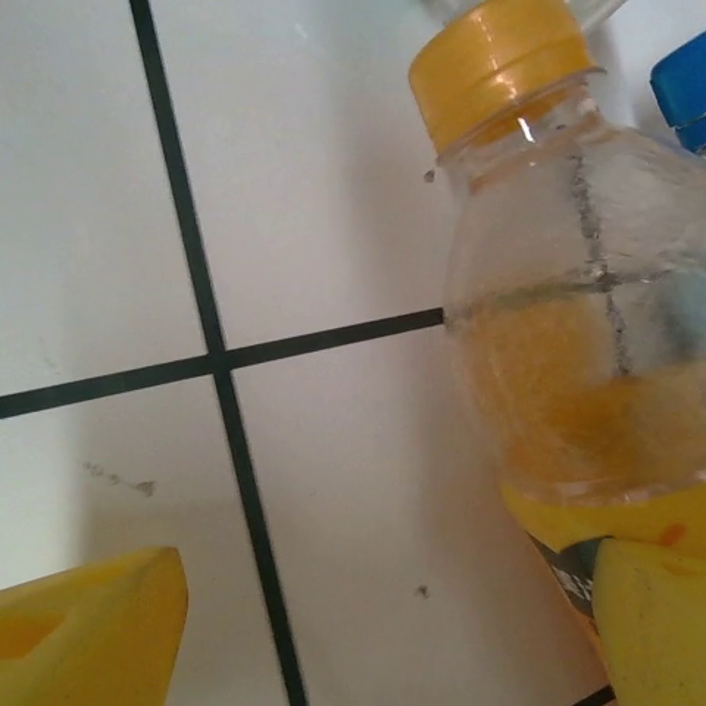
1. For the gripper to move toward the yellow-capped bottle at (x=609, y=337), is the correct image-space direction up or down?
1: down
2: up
2: up
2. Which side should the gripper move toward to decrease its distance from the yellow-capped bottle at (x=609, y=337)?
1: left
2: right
2: right
